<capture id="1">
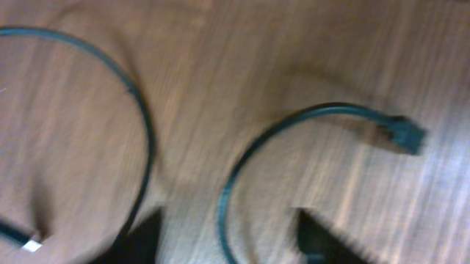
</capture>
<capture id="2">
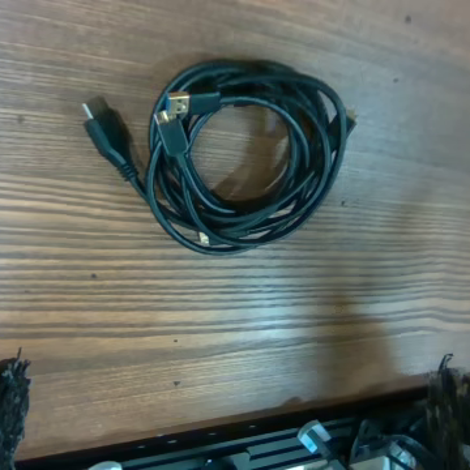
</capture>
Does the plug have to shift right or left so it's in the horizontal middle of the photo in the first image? Left.
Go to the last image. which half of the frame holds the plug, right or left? Left.
